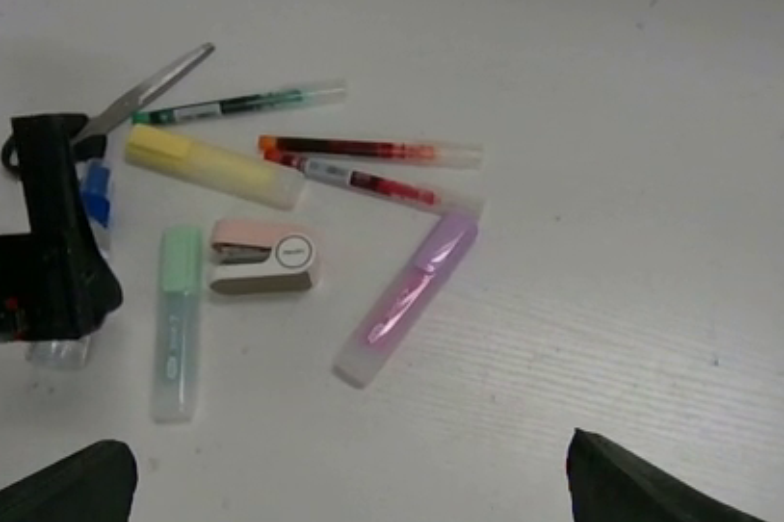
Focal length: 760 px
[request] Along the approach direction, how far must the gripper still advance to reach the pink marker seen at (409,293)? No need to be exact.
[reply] Roughly 231mm ahead of the tips.
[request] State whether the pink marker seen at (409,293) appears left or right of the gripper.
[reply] Right, as far as I can tell.
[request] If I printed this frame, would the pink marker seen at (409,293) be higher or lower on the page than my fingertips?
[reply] In the frame, the pink marker seen at (409,293) appears higher than the fingertips.
